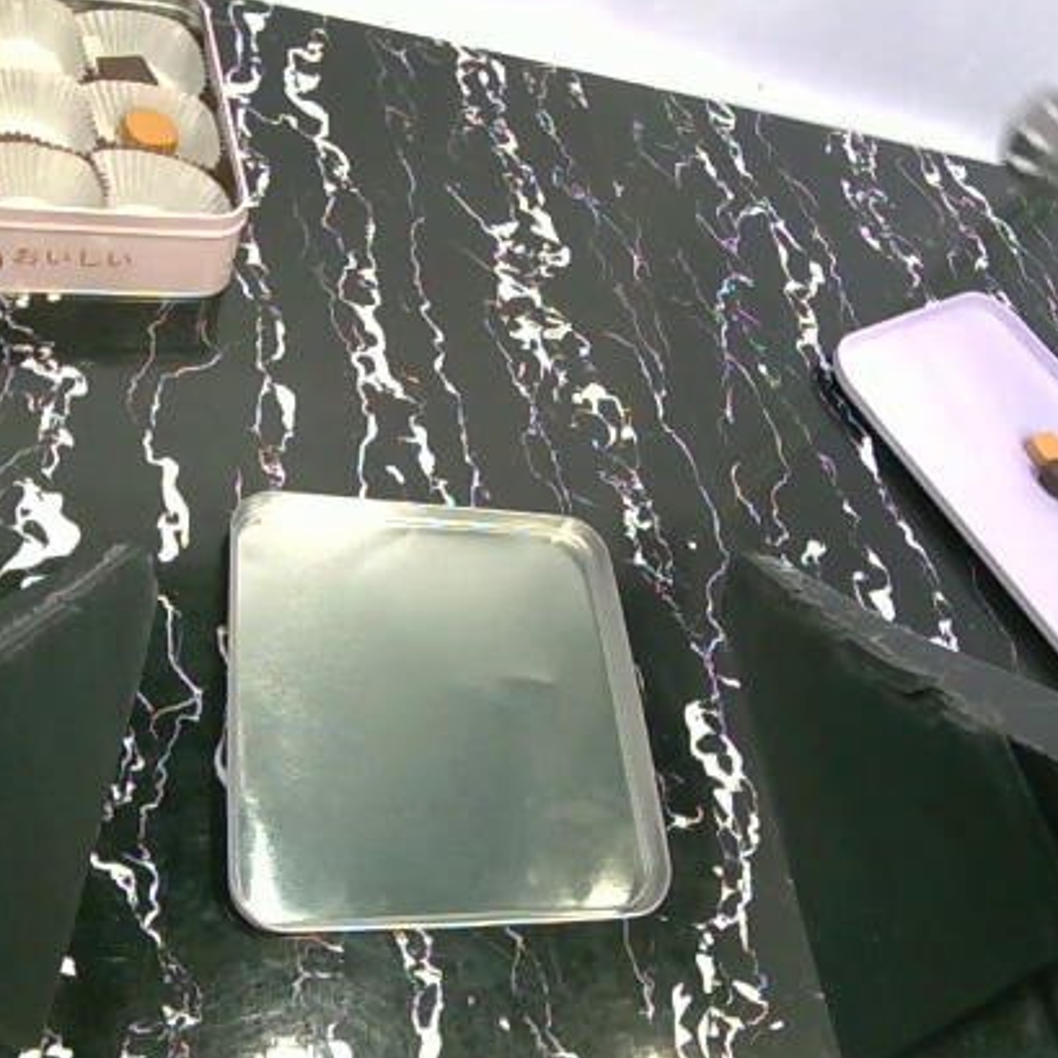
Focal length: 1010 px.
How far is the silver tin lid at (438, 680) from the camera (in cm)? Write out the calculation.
True size: about 18.7 cm
Endpoints: (433, 505), (447, 926)
Size in the image = sqrt((447 - 433)^2 + (926 - 505)^2) = 421 px
Distance from the camera = focal length * true size / size in the image = 1010 * 18.7 / 421 = 44.9 cm
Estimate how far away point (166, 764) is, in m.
0.386
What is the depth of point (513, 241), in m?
0.628
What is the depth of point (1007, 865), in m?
0.077
